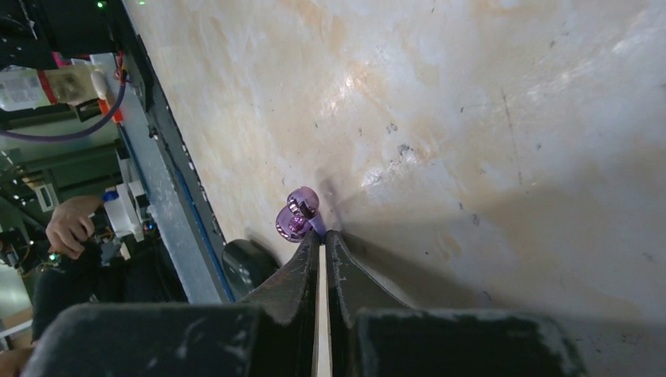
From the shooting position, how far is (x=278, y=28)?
0.134 meters

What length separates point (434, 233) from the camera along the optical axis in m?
0.101

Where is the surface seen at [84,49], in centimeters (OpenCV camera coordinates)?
(-26.8, -14.9, 36.9)

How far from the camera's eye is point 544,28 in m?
0.062

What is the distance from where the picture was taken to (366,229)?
0.130m

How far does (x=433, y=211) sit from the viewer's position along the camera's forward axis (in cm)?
9.9

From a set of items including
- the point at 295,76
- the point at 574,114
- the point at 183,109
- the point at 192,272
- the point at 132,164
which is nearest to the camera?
the point at 574,114

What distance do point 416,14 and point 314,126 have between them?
0.205 ft

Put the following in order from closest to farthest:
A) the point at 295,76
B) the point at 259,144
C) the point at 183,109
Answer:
the point at 295,76, the point at 259,144, the point at 183,109

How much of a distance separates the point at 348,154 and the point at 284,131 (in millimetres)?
46

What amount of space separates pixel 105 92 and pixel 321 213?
740mm

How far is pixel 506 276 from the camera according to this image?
86 mm

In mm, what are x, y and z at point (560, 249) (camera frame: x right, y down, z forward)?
(48, 13, 72)

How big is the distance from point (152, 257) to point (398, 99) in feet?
3.757

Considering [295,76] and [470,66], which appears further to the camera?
[295,76]

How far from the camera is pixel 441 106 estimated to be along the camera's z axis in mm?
85

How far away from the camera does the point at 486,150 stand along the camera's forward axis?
0.079m

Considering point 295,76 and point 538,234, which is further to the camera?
point 295,76

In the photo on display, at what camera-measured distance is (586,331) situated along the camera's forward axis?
74mm

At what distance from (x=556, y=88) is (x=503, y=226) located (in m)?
0.033

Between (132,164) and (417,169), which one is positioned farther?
(132,164)

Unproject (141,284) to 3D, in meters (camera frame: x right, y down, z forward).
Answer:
(-0.566, 0.283, 1.011)

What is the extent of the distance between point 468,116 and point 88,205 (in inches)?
42.82
